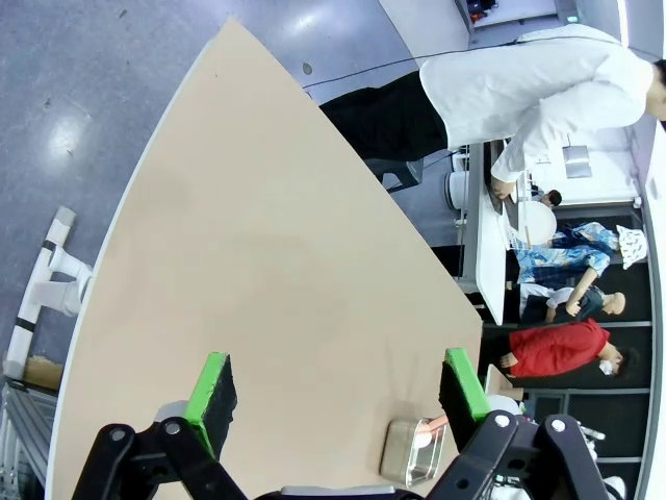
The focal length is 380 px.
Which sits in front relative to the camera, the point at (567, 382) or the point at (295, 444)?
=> The point at (295, 444)
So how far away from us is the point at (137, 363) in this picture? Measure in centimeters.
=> 25.8 centimeters
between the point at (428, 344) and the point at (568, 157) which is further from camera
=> The point at (568, 157)
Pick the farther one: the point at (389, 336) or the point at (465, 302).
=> The point at (465, 302)
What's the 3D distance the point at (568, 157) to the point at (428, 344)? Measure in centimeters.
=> 495.1 centimeters
